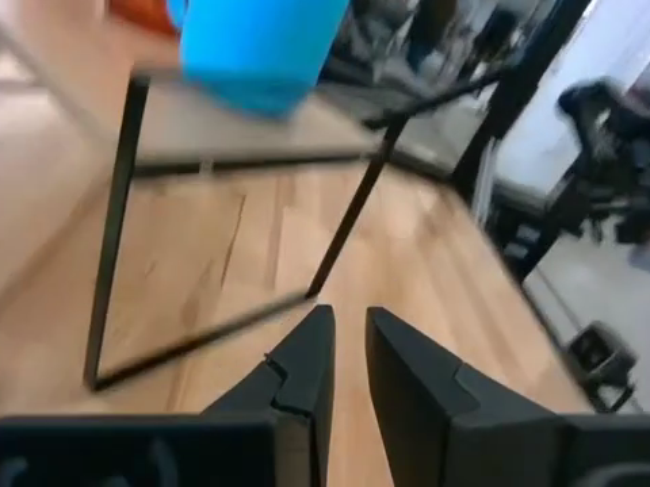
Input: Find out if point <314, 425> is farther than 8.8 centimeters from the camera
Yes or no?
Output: No
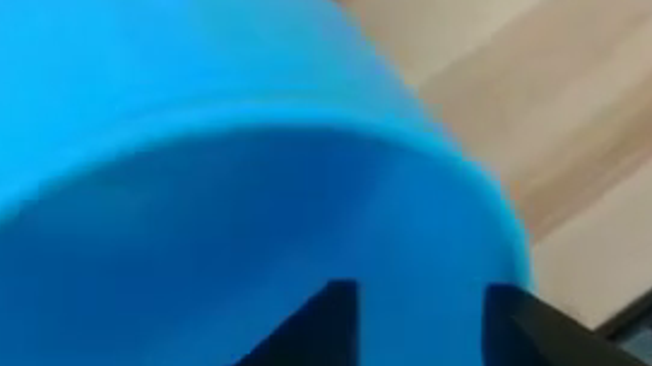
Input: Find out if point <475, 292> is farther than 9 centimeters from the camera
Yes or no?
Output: Yes
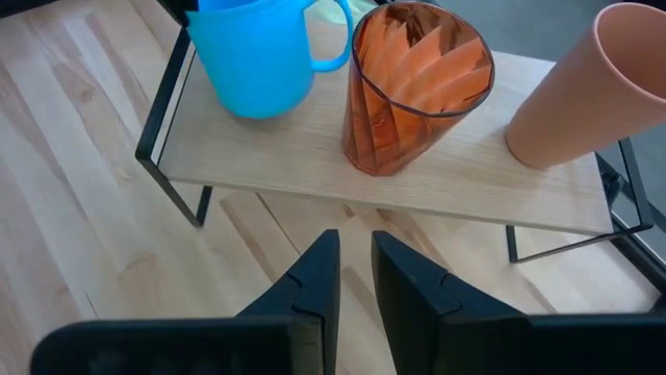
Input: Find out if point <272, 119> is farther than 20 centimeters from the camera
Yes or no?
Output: Yes
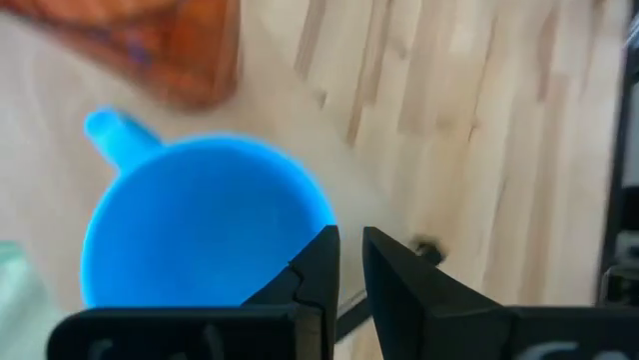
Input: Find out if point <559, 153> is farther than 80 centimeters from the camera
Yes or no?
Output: No
